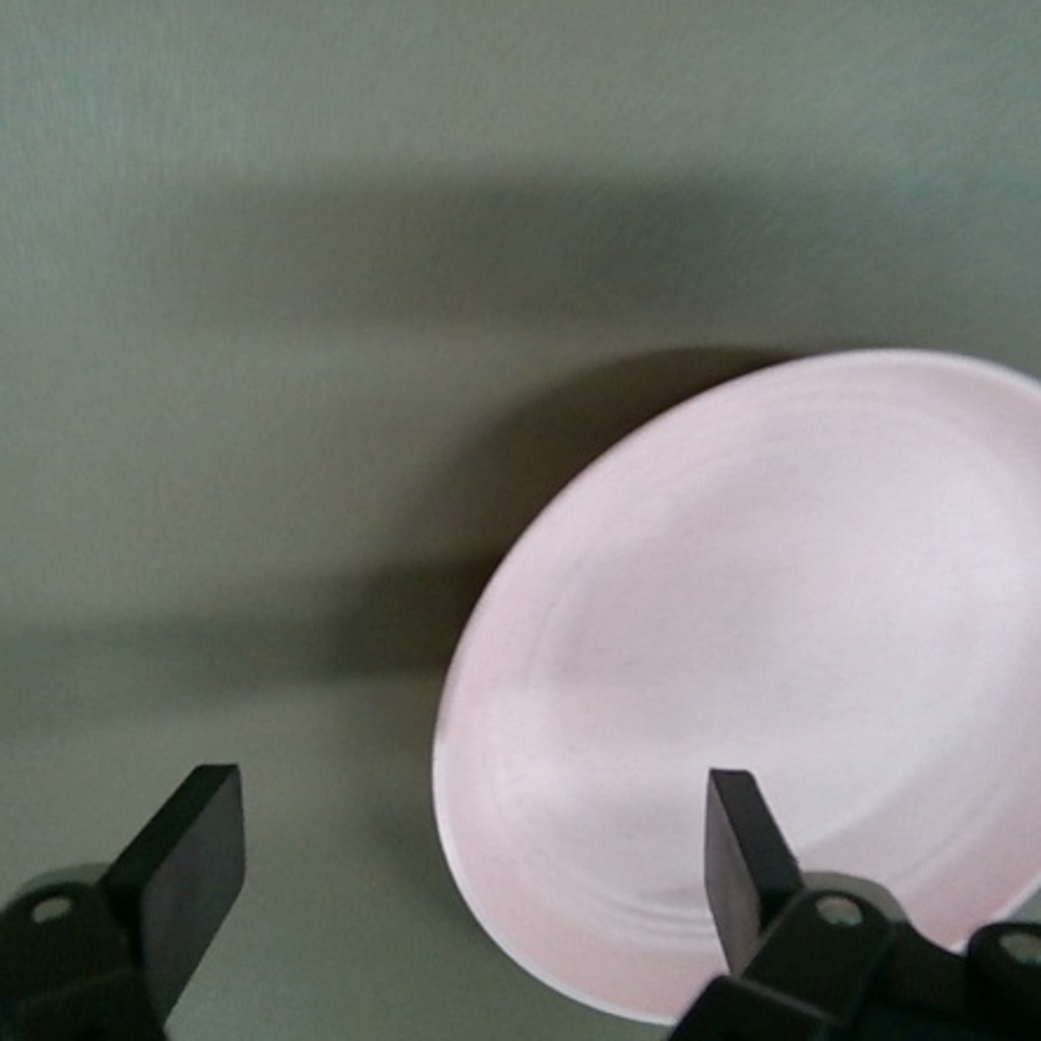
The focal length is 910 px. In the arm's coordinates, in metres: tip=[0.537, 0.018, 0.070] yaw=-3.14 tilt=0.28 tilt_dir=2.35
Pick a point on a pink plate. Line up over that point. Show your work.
Pink plate: pixel (866, 578)
Going straight down, the gripper lands at: (444, 707)
Offset right in the image ≈ 0.120 m
Offset up in the image ≈ 0.011 m
Image right, in the arm's axes = (cos(yaw), sin(yaw)) = (cos(-3.14), sin(-3.14)) = (-1.000, -0.002)
Image up, in the arm's axes = (-sin(yaw), cos(yaw)) = (0.002, -1.000)
Move = offset right · image right + offset up · image up = 0.120 · (-1.000, -0.002) + 0.011 · (0.002, -1.000) = (-0.120, -0.011) m
Target = tip + move = (0.537, 0.018) + (-0.120, -0.011) = (0.417, 0.007) m
Length of the move = √((-0.120)² + (-0.011)²) = 0.121 m
Lined up already (within 0.02 m)? 0.121 ≥ 0.02, so no
